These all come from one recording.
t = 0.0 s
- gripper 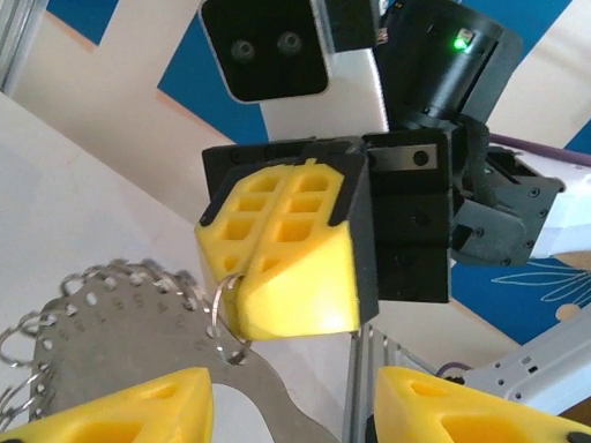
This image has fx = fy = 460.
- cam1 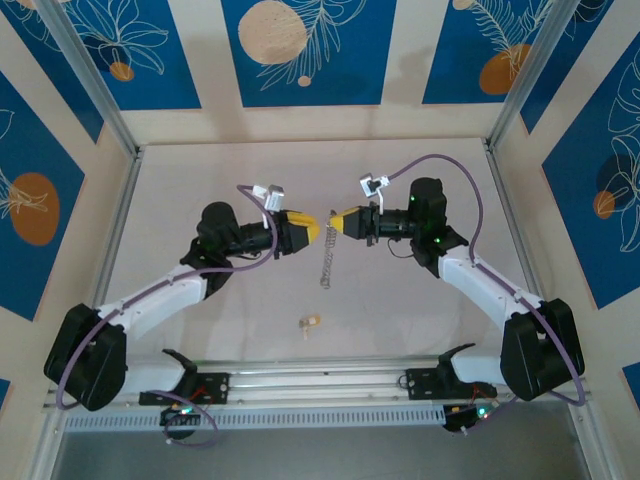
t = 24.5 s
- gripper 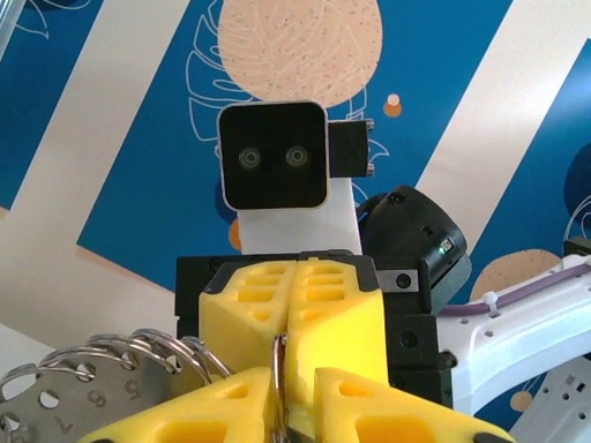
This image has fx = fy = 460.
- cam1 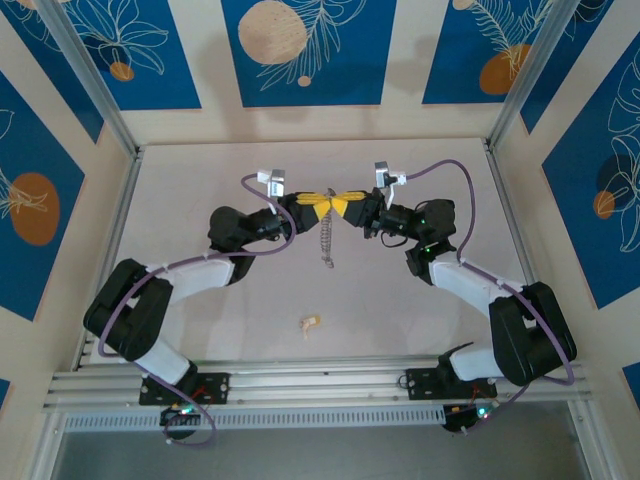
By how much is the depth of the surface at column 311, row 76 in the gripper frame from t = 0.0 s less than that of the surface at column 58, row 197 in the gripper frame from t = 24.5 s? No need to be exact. 51 centimeters
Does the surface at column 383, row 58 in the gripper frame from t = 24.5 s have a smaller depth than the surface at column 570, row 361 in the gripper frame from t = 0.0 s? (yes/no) No
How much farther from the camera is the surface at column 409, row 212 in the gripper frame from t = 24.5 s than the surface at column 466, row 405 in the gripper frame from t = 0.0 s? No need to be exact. 18 centimeters
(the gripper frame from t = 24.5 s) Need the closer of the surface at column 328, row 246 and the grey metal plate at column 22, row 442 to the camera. The grey metal plate at column 22, row 442
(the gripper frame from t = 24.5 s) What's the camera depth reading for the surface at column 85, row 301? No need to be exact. 69 centimeters
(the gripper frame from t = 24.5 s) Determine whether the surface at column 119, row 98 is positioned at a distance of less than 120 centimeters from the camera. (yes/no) Yes
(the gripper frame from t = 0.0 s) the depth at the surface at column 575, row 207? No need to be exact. 28 centimeters
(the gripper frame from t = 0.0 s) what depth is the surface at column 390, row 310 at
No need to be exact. 76 centimeters
